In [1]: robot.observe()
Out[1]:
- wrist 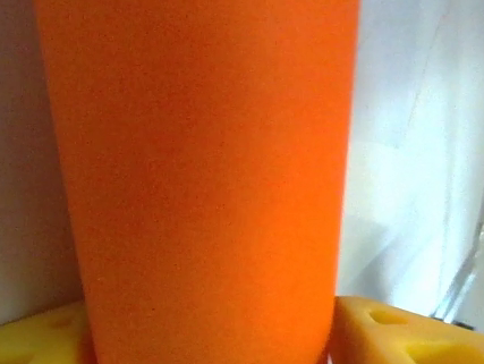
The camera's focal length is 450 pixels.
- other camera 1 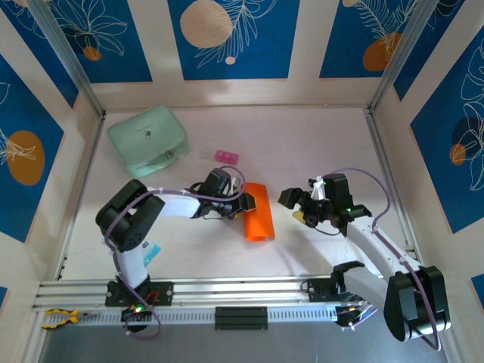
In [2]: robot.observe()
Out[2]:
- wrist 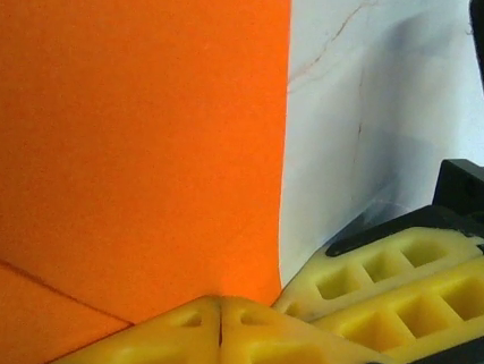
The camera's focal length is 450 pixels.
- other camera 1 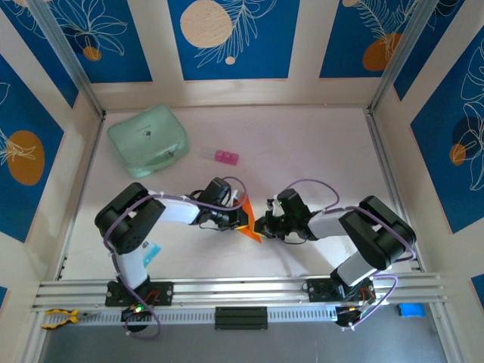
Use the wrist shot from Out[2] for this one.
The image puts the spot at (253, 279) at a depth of 4.1 inches.
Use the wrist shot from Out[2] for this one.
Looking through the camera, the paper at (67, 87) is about 2.1 inches away.
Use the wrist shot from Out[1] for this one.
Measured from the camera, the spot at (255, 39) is 2.2 inches away.
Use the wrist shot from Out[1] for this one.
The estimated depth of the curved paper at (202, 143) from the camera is 2.3 inches.
